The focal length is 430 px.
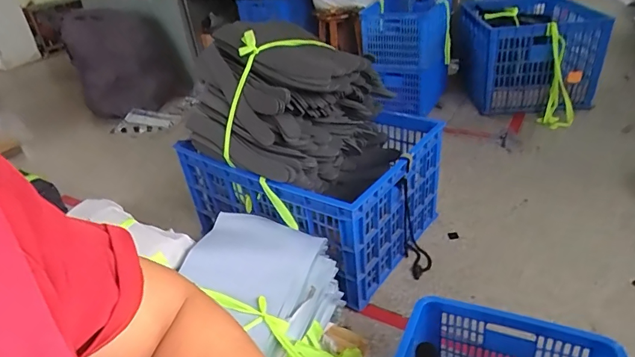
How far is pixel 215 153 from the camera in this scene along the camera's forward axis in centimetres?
141.3

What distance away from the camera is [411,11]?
2.334m

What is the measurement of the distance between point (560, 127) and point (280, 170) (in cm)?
163.6

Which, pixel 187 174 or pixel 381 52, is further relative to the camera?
pixel 381 52

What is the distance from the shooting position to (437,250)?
1573mm

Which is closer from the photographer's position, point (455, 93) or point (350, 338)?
point (350, 338)

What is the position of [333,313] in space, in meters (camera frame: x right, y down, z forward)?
(0.045, 0.398, 1.271)

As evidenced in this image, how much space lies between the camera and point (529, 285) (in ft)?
4.255

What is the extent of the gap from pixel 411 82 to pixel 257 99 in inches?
57.63

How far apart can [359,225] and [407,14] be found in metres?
1.561

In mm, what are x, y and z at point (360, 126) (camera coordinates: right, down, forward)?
(157, -194, 1600)

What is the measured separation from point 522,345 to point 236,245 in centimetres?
82.4

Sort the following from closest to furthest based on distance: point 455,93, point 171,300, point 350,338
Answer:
point 171,300 < point 350,338 < point 455,93

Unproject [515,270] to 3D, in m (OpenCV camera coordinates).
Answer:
(0.615, 0.286, 1.348)

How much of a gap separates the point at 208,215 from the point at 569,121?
1796mm

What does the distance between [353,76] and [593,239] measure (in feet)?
3.600

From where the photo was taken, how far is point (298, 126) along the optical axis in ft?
4.161

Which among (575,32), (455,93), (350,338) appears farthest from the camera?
(455,93)

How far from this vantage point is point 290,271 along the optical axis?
3.999ft

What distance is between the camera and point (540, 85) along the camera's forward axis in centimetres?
236.5

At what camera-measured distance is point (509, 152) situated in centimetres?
218.9

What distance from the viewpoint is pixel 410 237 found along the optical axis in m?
1.595

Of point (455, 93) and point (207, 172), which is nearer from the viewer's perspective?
point (207, 172)
